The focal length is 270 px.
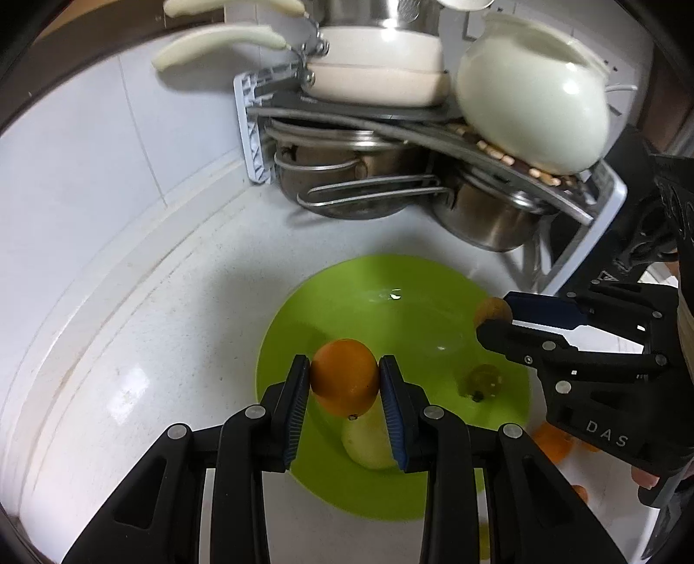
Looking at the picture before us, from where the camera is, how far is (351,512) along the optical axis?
12.8 cm

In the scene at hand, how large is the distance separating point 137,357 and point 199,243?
15.4 cm

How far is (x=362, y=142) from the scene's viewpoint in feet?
0.700

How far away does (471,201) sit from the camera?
0.254 metres

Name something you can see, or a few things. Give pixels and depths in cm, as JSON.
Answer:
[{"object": "green plate", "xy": [282, 339], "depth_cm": 20.2}]

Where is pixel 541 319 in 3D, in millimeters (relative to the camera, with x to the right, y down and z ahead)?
(120, 15, 130)

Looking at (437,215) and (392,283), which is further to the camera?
(437,215)

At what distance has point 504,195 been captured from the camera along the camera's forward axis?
223 mm

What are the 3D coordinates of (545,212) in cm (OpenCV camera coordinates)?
(21.8, -8.9, 22.0)

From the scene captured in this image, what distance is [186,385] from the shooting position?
0.623 feet

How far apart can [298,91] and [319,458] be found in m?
0.361

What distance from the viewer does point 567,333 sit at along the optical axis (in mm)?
230

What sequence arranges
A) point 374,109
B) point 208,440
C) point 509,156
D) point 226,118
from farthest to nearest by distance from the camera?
1. point 226,118
2. point 374,109
3. point 509,156
4. point 208,440

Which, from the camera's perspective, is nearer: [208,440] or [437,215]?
[208,440]

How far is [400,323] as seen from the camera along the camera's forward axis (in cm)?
22.9

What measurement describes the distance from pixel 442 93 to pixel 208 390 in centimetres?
35.7

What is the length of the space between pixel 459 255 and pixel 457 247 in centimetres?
1.5

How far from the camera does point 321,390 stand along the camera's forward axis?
11.1 centimetres
